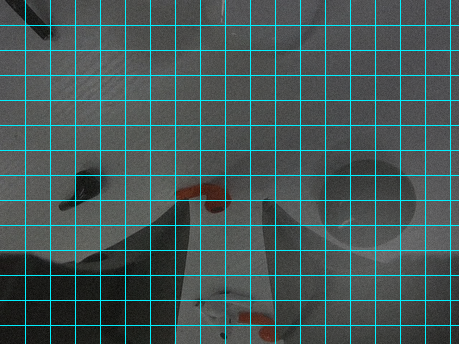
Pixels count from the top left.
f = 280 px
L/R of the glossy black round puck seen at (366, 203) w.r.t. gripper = right
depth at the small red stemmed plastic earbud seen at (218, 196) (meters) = 0.157
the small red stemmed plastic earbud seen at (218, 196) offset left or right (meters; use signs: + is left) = 0.004
